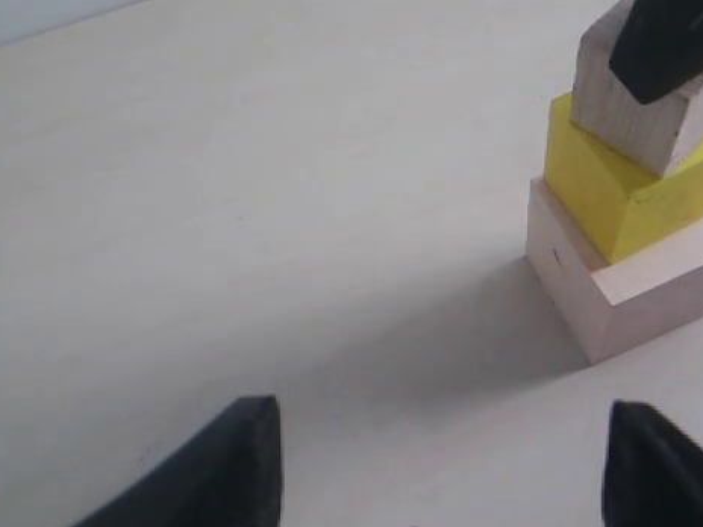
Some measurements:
To center on the small wooden cube at (629, 303), the arm must translate right.
The lateral correction needed for the yellow cube at (624, 206) is to the right.
The forward offset of the small wooden cube at (629, 303) from the gripper's fingertips along the tool axis is twenty-two centimetres.
Ignoring sideways offset, the yellow cube at (624, 206) is ahead of the fingertips along the tool axis by twenty centimetres.
